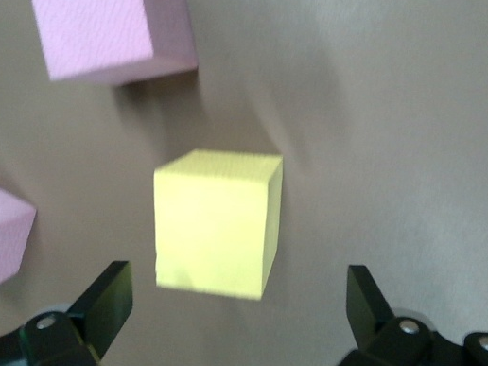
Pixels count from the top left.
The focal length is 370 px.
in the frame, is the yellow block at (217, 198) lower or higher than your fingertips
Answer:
The yellow block at (217, 198) is higher in the frame.
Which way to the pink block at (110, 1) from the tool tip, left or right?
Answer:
Looks like left.
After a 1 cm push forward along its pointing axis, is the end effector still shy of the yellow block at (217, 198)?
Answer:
yes
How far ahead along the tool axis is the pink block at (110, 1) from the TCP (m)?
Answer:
Close to 0.022 m.
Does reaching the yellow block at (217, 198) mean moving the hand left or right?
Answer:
Left, no doubt.
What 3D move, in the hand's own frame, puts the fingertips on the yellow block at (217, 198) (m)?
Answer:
You'd move 0.013 m to the left, 0.033 m up and 0.024 m forward.
